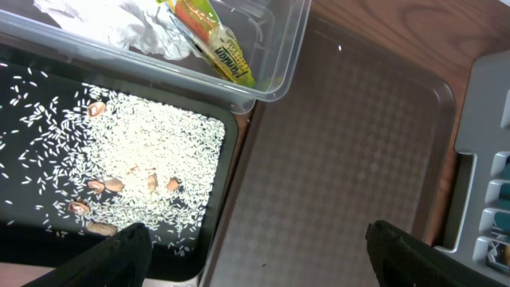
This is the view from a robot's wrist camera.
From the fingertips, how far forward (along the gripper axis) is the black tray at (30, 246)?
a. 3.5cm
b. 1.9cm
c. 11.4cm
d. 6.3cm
c
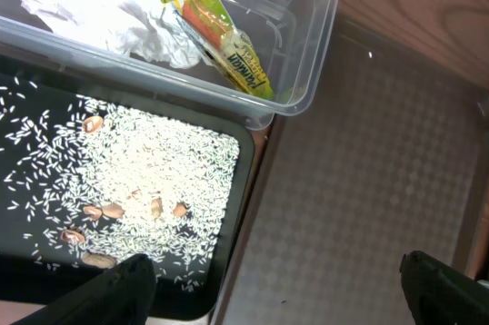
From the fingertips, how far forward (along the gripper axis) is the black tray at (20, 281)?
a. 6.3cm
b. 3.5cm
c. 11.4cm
c
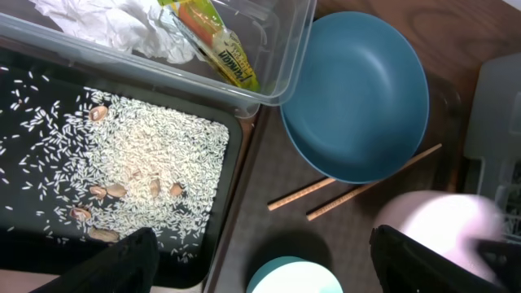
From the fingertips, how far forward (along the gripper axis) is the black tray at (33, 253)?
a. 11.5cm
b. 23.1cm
a
